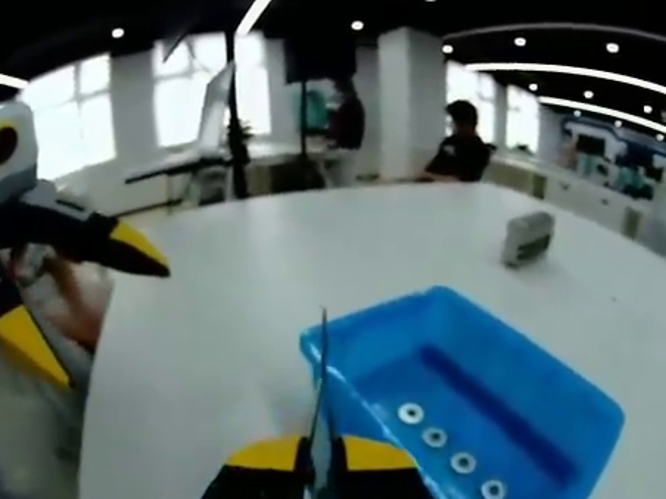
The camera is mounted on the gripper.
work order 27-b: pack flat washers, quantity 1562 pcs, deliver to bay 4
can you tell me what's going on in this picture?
a gripper with yellow and black fingers is over a white table with a blue bin holding some small white rings, while people are in the background of a bright office-like room.

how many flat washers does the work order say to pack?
it says to pack 1562 pcs.

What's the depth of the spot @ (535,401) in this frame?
About 14.9 centimetres

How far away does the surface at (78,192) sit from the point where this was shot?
About 307.8 centimetres

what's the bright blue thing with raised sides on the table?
it's a plastic tray or bin.

